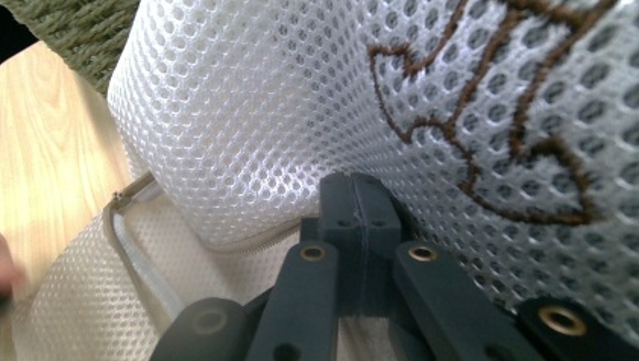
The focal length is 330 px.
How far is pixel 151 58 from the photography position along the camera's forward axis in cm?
12.2

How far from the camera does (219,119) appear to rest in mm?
127

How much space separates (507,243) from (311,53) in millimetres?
81

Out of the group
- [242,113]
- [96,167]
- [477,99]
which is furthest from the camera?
[96,167]

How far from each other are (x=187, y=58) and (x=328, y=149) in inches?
2.29

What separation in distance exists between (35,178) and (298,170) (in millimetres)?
234

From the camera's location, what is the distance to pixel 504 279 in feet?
0.279

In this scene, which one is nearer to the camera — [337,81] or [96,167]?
[337,81]

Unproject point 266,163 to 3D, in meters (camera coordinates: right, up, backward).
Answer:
(-0.022, 0.007, -0.134)

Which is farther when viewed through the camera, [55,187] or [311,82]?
[55,187]

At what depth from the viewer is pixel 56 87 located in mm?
313

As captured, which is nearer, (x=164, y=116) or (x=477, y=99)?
(x=477, y=99)

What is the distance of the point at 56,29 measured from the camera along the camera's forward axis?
0.183 metres

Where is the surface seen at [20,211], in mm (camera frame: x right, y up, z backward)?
(-206, -21, -225)

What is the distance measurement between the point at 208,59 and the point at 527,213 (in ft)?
0.342

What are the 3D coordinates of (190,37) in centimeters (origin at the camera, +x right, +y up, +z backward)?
(-4.2, 4.7, -10.6)

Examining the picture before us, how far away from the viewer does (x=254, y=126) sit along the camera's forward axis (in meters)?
0.129

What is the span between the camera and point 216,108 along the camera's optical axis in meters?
0.125

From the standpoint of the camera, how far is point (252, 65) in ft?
0.388

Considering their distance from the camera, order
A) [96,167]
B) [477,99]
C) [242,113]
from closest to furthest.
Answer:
[477,99] < [242,113] < [96,167]

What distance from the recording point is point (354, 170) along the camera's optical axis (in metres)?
0.115

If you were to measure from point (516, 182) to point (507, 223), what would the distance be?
0.011 metres

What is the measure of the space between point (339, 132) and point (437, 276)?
5.9 cm
